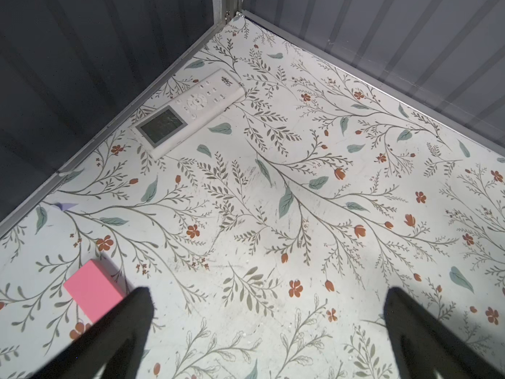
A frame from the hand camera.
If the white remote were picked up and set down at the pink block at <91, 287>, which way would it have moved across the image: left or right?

left

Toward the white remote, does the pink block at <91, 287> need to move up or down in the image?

up

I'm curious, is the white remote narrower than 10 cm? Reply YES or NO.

YES

